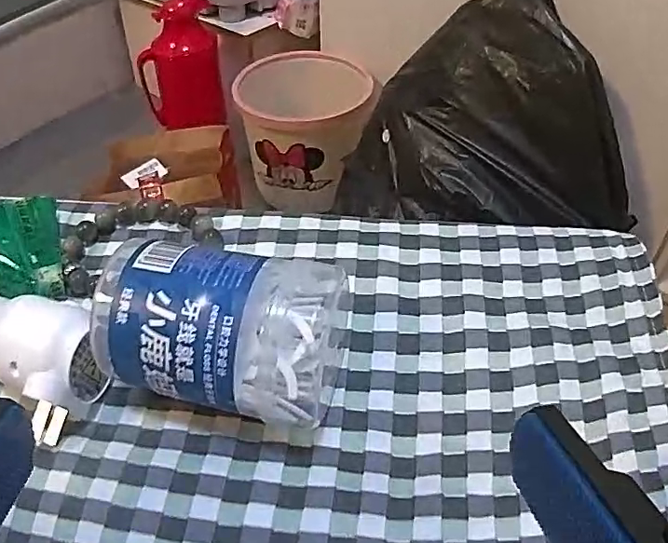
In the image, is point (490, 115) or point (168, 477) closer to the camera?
point (168, 477)

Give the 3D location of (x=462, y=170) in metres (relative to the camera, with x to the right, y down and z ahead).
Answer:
(0.162, -0.123, 0.700)

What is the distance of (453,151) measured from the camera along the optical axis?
70.4cm

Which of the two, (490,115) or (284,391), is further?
(490,115)

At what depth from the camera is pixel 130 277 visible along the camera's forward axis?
7.81 inches

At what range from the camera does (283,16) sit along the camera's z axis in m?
0.96

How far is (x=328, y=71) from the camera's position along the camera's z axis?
97.4 centimetres

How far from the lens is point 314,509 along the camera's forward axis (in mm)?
195

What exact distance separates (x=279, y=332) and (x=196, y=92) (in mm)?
863

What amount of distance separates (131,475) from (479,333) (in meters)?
0.16

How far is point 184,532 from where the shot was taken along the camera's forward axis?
0.19 meters

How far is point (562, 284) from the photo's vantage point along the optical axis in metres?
0.26

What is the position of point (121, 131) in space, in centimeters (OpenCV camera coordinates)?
(-48.0, -31.7, 122.1)

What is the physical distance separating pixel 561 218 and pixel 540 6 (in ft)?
0.84

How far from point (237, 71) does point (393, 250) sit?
843 millimetres

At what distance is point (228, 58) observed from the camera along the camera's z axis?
3.246ft
